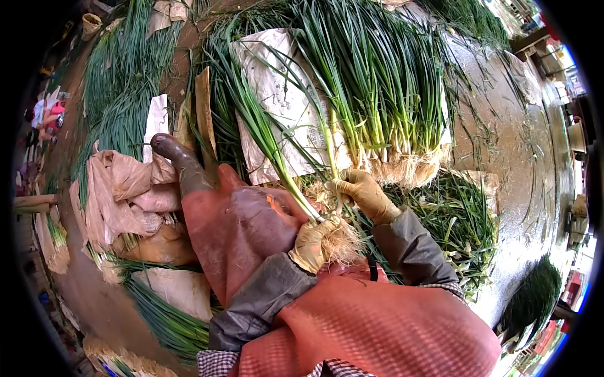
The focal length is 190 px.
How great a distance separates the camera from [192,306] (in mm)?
527

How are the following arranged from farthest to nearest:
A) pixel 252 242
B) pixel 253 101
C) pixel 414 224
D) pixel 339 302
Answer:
pixel 253 101 → pixel 252 242 → pixel 414 224 → pixel 339 302

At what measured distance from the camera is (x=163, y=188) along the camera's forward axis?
0.658m

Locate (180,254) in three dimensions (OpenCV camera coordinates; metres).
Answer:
(-0.554, 0.285, 0.683)

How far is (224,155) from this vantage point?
61.4 cm

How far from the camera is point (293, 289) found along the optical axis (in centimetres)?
29.6

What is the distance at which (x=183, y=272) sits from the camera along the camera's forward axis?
2.011 feet

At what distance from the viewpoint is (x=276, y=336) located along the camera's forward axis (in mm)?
227

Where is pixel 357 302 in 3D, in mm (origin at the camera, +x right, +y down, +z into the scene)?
(72, 161, 237)

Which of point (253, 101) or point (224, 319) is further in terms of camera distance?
point (253, 101)

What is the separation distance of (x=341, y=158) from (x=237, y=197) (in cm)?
32.9

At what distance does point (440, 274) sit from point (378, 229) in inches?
6.40

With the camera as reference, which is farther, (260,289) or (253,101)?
(253,101)

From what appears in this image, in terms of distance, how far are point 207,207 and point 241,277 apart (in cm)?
21.0

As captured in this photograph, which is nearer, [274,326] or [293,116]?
[274,326]

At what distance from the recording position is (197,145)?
0.720m

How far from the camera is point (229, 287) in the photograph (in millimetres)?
350

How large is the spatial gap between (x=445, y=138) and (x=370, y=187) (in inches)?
24.34

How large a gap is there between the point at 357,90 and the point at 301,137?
236mm

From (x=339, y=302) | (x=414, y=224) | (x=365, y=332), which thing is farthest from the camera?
(x=414, y=224)

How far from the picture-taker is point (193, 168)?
0.584 meters

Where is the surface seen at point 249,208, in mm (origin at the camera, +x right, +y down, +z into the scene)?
(-113, 38, 368)

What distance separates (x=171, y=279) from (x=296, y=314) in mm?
641
